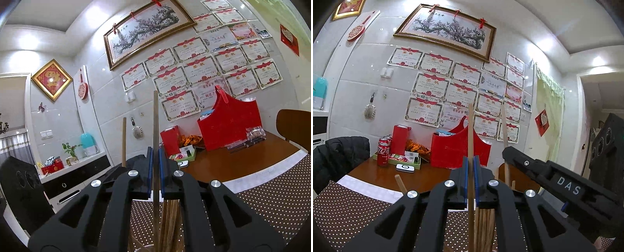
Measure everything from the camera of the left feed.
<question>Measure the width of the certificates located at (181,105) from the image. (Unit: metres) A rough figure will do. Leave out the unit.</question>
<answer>0.26</answer>
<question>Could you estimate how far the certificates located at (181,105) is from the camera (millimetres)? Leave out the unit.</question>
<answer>919</answer>
